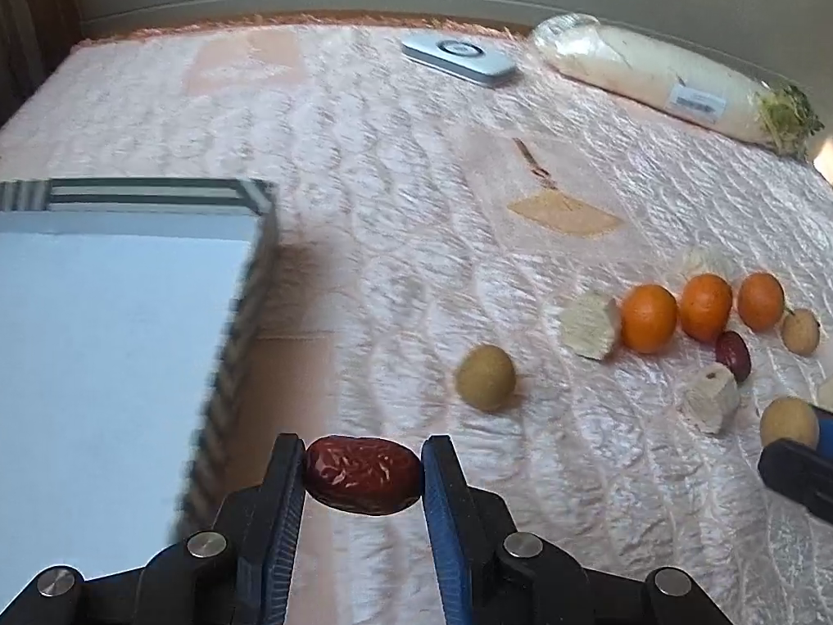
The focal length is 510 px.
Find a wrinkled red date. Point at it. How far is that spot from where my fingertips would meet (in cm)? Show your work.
Where the fingertips would meet: at (358, 463), depth ≈ 13.1 cm
Wrinkled red date: at (364, 475), depth ≈ 11.1 cm
Ahead = object depth - fingertip depth = 11.1 - 13.1 = -2.0 cm
Right of the fingertips ≈ 0.1 cm
Down from the fingertips ≈ -0.3 cm
Distance = √(ahead² + right² + down²) = √((-2.0)² + 0.1² + (-0.3)²) = 2.0 cm
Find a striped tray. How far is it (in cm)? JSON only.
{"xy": [19, 397], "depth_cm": 18.0}
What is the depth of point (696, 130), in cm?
38.2
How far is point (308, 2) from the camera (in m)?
0.61
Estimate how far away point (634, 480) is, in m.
0.17
